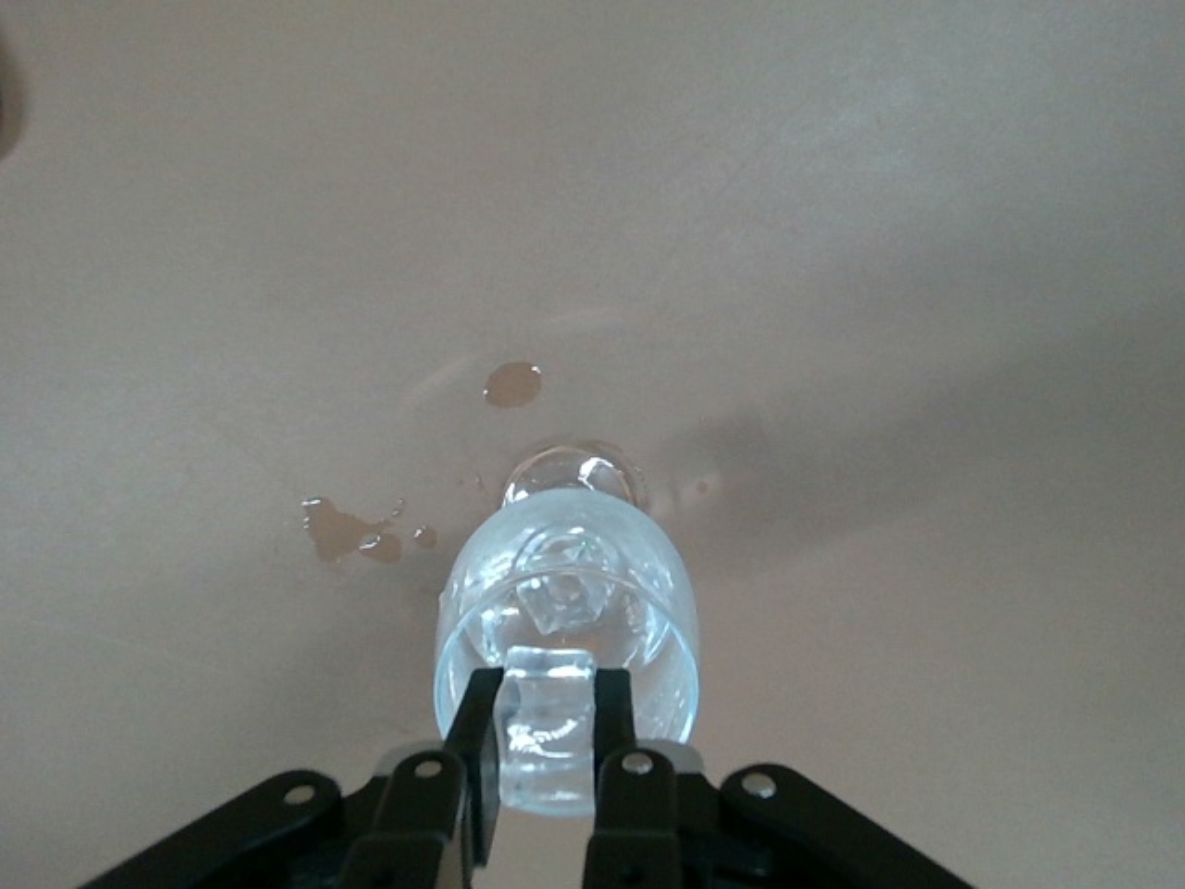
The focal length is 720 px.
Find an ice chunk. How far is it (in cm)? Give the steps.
Position in the image: (547, 734)
Opposite edges: (543, 815), (545, 650)
Span in the image = sqrt((545 - 543)^2 + (815 - 650)^2) = 165 px
Physical span: about 3.4 cm
Distance = focal length * physical span / span in the image = 720 * 3.4 / 165 = 14.8 cm
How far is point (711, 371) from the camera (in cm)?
35.8
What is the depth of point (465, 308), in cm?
35.0
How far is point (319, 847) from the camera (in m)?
0.104
